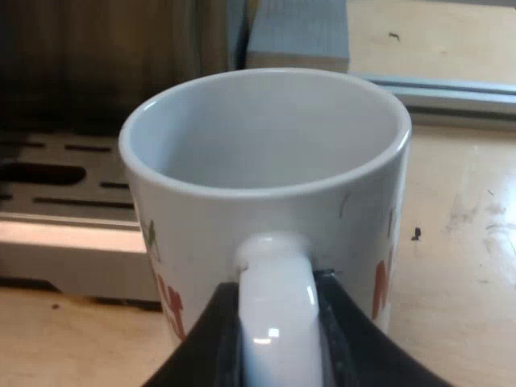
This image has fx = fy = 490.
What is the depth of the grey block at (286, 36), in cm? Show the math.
True size ~ 7.6 cm
Endpoints: (250, 36), (347, 36)
Apparent size = 347 - 250 = 97 px
Depth = focal length * true size / apparent size = 490 * 7.6 / 97 = 38.4 cm
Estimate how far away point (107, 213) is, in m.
0.28
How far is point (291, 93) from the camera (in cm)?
16.4
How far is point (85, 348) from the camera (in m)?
0.28
